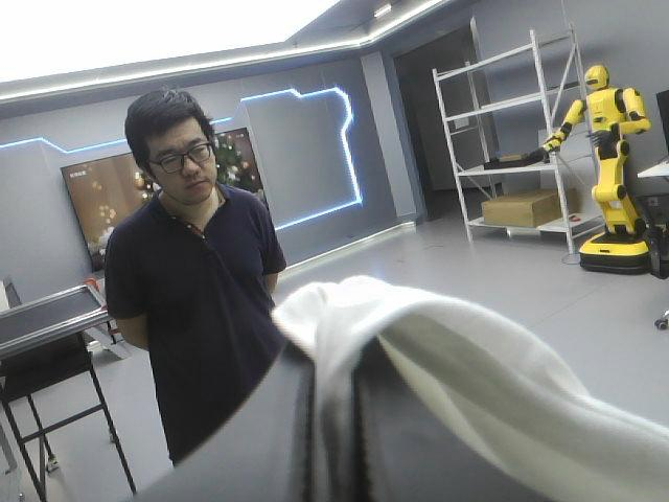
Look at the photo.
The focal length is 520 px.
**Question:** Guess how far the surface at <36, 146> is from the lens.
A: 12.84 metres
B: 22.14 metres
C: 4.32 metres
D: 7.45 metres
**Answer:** C

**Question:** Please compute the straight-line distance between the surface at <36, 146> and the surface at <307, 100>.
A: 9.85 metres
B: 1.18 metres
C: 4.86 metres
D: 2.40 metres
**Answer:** D

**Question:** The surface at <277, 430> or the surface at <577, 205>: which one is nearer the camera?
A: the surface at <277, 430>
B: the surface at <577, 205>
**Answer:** A

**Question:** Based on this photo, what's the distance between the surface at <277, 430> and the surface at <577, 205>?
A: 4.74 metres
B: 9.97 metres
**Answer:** A

